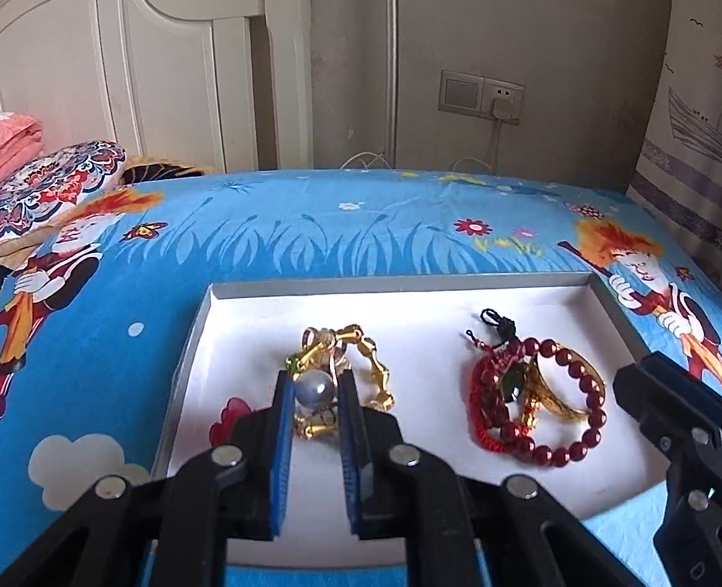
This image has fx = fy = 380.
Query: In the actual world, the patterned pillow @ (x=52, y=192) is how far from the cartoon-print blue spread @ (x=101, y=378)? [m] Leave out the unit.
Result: 0.488
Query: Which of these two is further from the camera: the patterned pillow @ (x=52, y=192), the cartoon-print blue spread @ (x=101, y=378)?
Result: patterned pillow
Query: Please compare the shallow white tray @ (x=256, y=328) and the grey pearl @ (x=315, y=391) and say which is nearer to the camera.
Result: grey pearl
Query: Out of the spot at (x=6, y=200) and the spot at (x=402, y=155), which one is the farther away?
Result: spot at (x=402, y=155)
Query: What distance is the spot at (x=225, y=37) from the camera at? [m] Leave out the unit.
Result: 0.618
